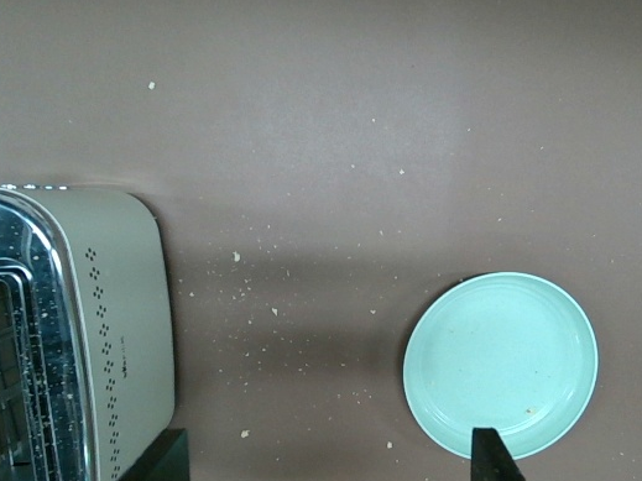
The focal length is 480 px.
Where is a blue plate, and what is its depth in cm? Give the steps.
Location: (501, 356)
Endpoints: (405, 362), (596, 367)
Span in pixels = √((596 − 405)² + (367 − 362)²) = 191 px
Actual span ≈ 19.9 cm
Depth = focal length × actual span / span in pixels = 480 × 19.9 / 191 = 50.0 cm
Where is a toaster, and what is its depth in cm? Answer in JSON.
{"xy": [67, 339], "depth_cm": 29.0}
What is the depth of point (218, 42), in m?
0.44
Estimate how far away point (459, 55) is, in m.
0.46
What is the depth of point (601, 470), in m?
0.53
